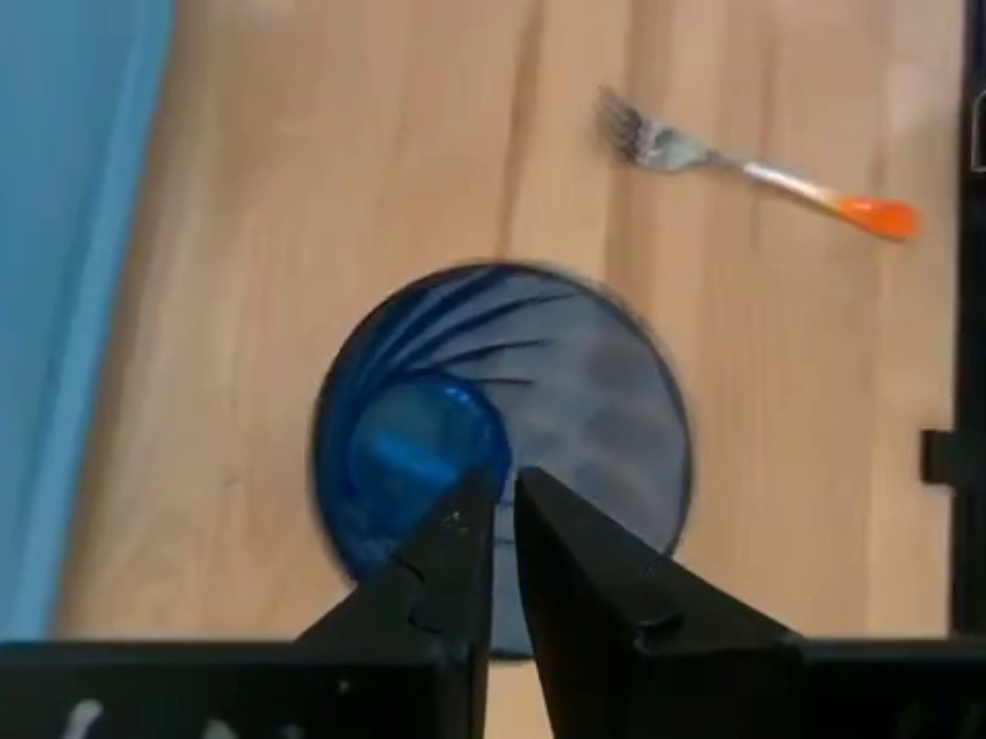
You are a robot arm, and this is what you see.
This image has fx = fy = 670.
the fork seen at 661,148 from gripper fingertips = 0.237 metres.
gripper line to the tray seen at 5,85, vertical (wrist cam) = Up by 0.073 metres.
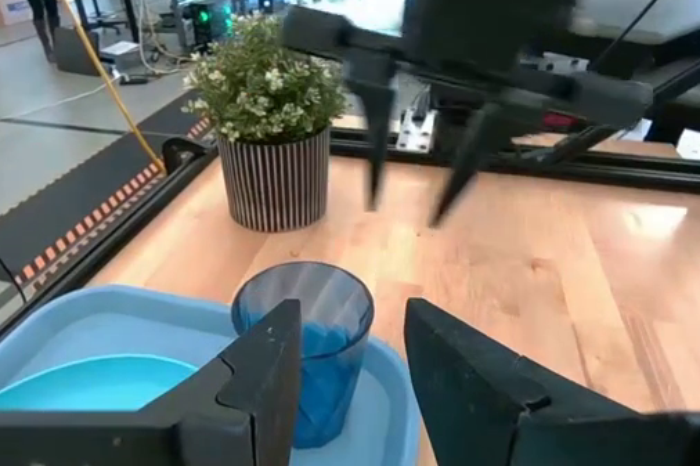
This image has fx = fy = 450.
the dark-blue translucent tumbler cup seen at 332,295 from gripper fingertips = 0.198 metres.
